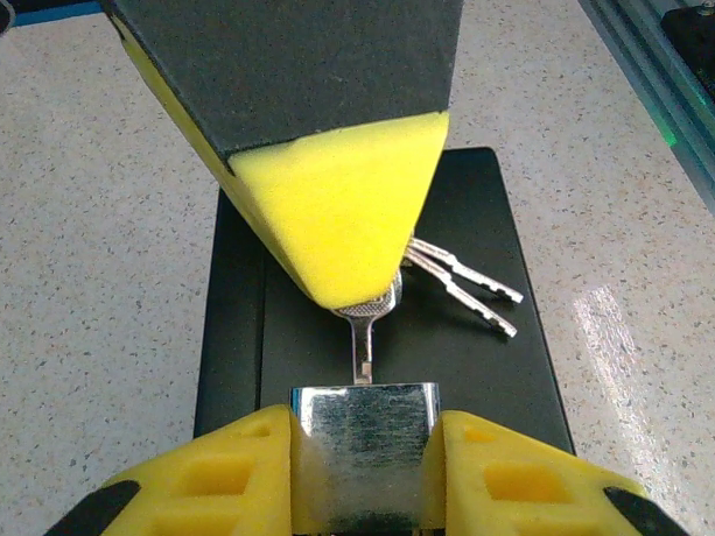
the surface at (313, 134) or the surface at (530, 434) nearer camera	The surface at (313, 134).
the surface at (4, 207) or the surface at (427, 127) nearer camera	The surface at (427, 127).
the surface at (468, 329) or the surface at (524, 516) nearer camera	The surface at (524, 516).
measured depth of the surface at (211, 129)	6.3cm.
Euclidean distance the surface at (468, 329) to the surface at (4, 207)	44.1cm.
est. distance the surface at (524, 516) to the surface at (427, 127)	5.7cm.
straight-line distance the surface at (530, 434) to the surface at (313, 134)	7.9cm.
